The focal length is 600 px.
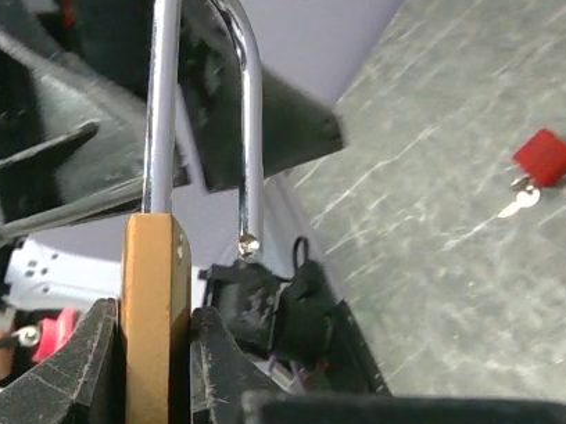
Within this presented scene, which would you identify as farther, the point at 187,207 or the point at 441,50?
the point at 187,207

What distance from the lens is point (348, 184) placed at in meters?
0.714

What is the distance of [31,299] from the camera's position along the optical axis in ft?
1.775

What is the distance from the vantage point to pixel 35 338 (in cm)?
150.4

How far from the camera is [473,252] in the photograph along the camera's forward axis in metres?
0.525

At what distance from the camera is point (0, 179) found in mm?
192

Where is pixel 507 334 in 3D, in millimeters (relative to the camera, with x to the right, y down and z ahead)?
(162, 91, 471)

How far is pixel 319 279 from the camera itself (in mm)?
680

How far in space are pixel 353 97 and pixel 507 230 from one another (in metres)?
0.319

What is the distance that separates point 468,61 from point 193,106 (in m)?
0.433

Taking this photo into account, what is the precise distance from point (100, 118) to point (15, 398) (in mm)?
110

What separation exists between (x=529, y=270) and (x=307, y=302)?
0.806 feet

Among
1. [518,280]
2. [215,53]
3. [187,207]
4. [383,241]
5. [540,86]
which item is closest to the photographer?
[215,53]

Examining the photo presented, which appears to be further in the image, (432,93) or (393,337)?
(432,93)

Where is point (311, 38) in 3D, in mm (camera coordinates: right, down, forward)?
(31, -214, 766)

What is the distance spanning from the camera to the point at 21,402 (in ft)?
0.258

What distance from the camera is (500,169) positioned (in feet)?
1.752

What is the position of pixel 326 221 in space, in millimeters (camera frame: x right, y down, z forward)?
(48, 11, 726)

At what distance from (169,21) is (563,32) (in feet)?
1.527

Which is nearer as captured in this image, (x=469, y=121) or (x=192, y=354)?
(x=192, y=354)

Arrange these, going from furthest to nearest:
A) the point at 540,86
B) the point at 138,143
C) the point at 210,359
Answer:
1. the point at 540,86
2. the point at 138,143
3. the point at 210,359

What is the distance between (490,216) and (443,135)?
0.114m

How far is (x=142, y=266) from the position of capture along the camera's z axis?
0.114m
